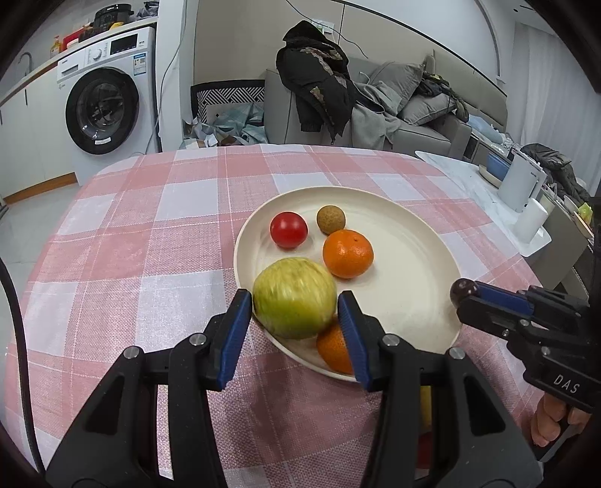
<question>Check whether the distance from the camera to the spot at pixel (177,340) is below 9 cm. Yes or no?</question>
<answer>no</answer>
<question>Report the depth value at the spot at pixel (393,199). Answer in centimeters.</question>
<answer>Looks like 30.0 cm.</answer>
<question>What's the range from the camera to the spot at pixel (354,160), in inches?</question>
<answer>Looks like 14.9 in.</answer>
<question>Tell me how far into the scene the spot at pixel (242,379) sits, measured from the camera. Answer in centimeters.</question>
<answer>I'd estimate 12.0 cm.</answer>
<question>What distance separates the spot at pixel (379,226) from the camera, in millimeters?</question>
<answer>Looks like 236 mm.</answer>
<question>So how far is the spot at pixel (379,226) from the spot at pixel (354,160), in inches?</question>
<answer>7.3 in or so.</answer>
